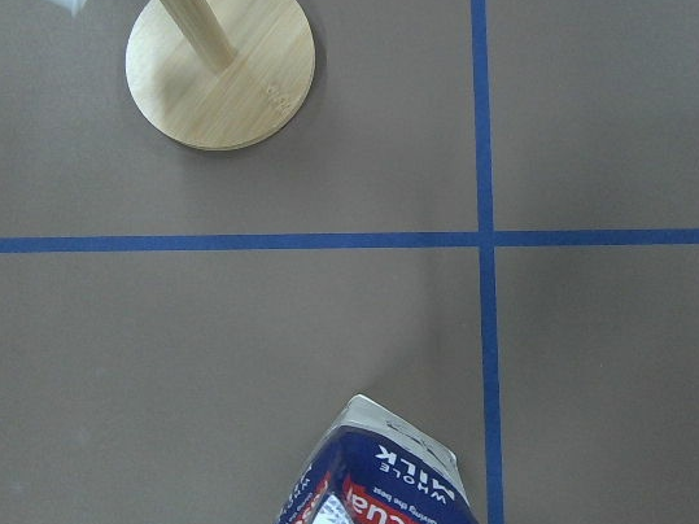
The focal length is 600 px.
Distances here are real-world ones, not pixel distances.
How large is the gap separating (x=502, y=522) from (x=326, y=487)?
21.0cm

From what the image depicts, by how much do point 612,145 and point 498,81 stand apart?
0.086m

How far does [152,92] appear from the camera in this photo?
401mm

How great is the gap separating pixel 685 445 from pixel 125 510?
349 mm

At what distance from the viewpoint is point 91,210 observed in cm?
40.9

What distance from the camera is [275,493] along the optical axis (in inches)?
14.99

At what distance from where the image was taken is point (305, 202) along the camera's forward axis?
398mm

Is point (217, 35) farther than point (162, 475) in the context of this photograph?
No

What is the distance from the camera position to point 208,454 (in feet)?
1.267

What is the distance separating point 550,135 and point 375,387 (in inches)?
7.83

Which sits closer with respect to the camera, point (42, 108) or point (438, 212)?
point (438, 212)

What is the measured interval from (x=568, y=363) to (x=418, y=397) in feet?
0.316

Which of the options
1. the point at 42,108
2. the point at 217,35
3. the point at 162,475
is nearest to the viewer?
the point at 217,35

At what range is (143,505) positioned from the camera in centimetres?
38.6

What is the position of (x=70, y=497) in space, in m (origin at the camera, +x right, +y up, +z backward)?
(-0.176, -0.148, -0.391)

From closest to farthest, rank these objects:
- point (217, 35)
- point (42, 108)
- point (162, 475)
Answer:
point (217, 35), point (162, 475), point (42, 108)

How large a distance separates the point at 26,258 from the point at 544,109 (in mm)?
357

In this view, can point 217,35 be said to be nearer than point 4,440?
Yes

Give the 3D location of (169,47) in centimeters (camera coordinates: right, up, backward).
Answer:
(-12.0, 14.3, -40.2)

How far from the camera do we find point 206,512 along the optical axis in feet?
1.256

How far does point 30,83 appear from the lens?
421 millimetres

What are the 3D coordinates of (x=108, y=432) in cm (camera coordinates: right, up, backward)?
(-15.3, -10.8, -39.3)

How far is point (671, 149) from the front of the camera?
382 millimetres
